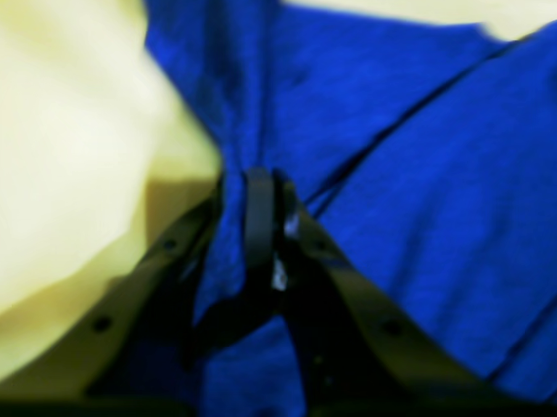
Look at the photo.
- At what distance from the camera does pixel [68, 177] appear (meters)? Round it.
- 0.10 meters.
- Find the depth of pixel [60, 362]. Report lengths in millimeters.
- 52 millimeters.
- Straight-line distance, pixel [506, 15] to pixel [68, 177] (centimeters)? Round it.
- 29 centimeters.
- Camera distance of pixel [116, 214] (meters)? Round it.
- 0.11 meters.
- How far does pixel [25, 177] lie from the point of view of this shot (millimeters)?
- 94 millimeters.
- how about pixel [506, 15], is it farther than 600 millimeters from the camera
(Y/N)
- N.
